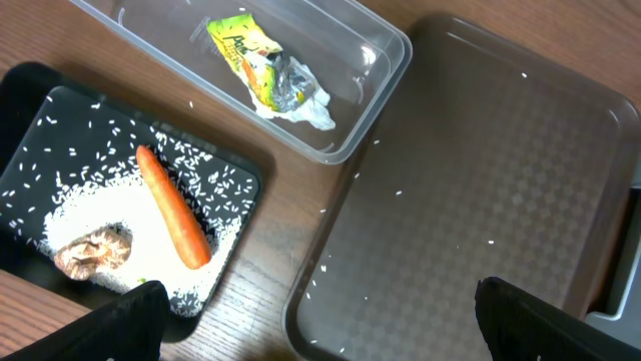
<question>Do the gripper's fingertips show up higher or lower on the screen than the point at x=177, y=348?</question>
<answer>higher</answer>
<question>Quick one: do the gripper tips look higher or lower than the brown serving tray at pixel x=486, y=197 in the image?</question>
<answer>lower</answer>
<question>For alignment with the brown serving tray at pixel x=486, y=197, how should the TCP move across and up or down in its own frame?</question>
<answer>right 18.3 centimeters, down 10.4 centimeters</answer>
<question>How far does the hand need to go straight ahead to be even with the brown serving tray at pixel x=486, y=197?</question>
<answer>about 24.8 centimeters</answer>
